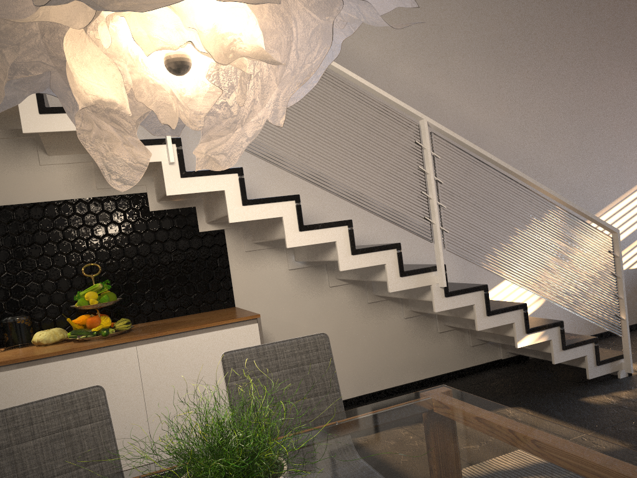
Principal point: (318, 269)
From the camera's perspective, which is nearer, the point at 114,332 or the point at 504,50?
the point at 114,332

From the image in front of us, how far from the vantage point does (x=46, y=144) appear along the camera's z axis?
300 centimetres

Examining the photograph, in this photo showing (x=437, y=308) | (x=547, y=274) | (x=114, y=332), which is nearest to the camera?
(x=114, y=332)

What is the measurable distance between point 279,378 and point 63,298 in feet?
6.26

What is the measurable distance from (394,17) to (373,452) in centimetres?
370

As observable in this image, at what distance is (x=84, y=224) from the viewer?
11.1 feet

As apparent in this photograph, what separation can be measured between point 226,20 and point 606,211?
4.95 m

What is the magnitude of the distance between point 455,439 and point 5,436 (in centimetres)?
128

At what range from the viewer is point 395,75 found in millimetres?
4234

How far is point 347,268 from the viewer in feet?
10.2

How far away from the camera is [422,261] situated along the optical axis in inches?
171

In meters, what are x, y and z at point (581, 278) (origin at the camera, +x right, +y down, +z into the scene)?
(1.77, 0.06, 3.70)

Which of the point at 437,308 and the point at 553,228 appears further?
the point at 553,228

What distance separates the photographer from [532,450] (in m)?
1.34

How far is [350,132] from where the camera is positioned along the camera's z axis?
3.05 meters

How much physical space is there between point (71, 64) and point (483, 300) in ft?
9.54

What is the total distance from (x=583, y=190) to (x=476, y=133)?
1259mm

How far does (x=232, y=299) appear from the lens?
3748 millimetres

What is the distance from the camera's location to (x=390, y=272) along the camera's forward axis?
3.21m

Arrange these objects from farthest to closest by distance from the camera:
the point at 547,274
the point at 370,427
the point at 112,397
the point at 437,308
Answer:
the point at 547,274 > the point at 437,308 > the point at 112,397 > the point at 370,427

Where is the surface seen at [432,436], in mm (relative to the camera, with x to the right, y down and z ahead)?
(312, 458, 1507)

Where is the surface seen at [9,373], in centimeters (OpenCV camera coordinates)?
(-153, 51, 272)

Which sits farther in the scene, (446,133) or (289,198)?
(446,133)
